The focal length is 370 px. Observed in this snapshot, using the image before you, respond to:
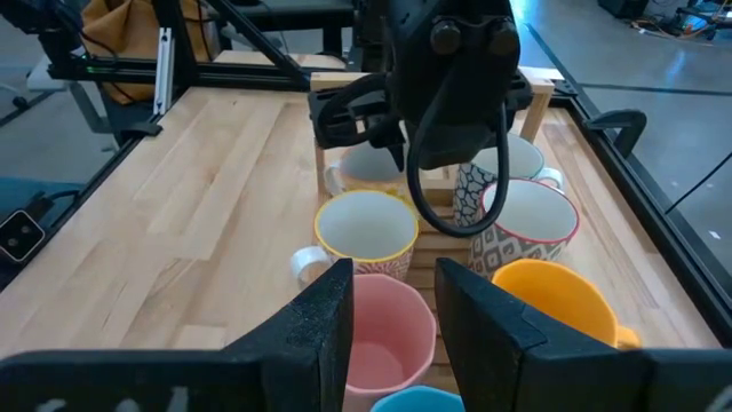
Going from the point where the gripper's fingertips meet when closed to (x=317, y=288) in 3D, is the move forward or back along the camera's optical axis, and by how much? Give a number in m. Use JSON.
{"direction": "back", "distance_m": 0.026}

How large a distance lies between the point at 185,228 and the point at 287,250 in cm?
13.3

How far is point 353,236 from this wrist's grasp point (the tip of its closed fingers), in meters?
0.198

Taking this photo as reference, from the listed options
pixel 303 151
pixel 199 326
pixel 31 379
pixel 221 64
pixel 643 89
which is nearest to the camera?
pixel 31 379

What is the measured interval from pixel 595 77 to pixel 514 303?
3659mm

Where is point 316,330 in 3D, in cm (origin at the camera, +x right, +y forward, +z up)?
(-0.8, 6.4, -2.1)

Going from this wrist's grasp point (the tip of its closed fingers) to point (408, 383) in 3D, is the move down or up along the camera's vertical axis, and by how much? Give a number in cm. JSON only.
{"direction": "down", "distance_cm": 8.7}

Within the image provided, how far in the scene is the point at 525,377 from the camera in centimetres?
5.8

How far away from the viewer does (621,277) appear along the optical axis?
0.412m

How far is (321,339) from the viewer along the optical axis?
61 millimetres

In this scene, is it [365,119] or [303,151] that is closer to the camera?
[365,119]

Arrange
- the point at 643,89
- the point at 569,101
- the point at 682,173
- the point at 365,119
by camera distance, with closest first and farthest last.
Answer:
1. the point at 365,119
2. the point at 569,101
3. the point at 682,173
4. the point at 643,89

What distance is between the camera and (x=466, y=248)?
434 millimetres

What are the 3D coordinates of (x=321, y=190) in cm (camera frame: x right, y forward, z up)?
(-5.3, 48.0, 2.6)

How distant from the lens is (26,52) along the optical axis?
2.555 metres

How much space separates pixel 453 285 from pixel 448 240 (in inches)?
14.28

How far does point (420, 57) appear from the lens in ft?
0.569

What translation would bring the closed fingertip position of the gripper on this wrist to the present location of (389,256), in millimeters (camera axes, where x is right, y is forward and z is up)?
(10, 176, -17)

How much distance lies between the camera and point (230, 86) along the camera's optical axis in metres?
0.716

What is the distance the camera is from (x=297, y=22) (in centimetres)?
91.9

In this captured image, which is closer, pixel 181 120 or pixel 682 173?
pixel 181 120

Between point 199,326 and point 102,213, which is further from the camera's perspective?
point 102,213

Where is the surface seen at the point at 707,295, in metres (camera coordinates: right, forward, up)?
(0.355, 0.377, -0.088)

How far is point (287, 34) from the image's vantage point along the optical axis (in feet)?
3.135

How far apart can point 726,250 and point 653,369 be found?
7.410 feet

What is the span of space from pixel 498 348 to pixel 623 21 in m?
5.431

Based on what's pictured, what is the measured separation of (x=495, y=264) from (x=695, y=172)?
8.277 feet
